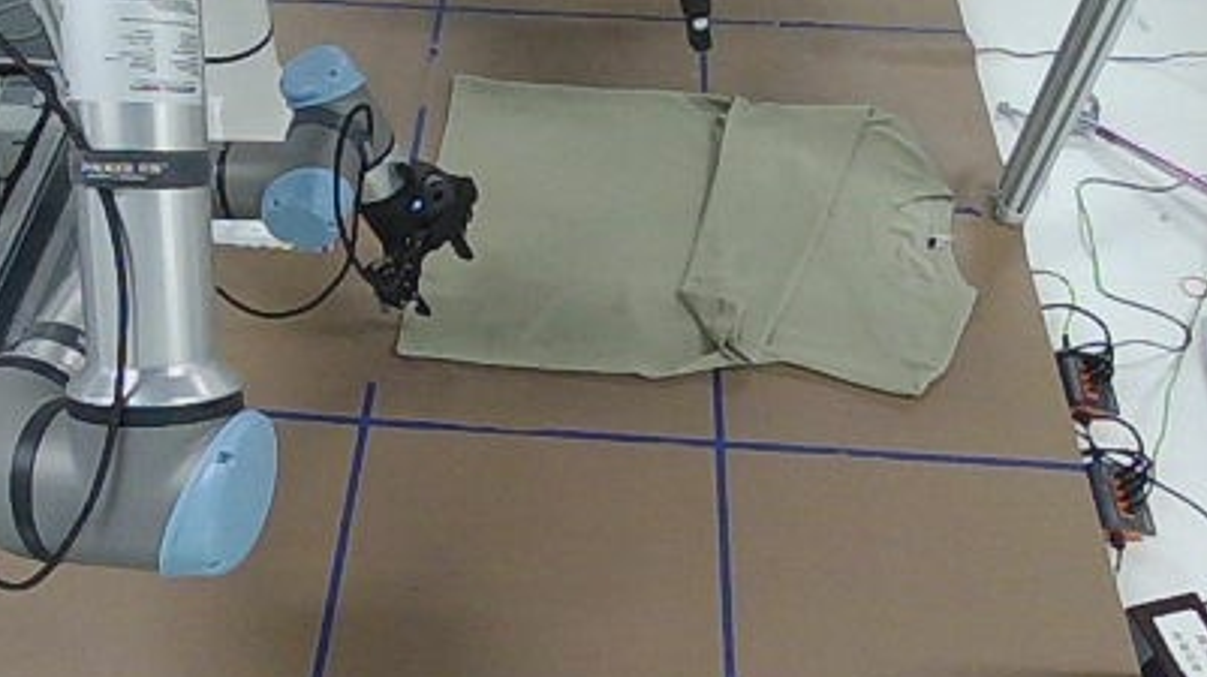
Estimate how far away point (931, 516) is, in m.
1.19
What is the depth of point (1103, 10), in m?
1.18
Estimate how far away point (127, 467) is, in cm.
71.5
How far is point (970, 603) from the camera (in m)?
1.12
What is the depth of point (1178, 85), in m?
1.78
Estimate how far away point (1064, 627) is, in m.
1.11
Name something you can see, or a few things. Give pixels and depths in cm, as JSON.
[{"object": "aluminium frame post", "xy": [1012, 185], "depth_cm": 138.3}]
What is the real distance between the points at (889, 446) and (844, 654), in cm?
26.5
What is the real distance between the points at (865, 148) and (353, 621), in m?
0.96
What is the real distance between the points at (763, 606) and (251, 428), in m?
0.59
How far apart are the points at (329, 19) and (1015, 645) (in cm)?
130.1
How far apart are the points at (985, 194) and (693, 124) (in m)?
0.40
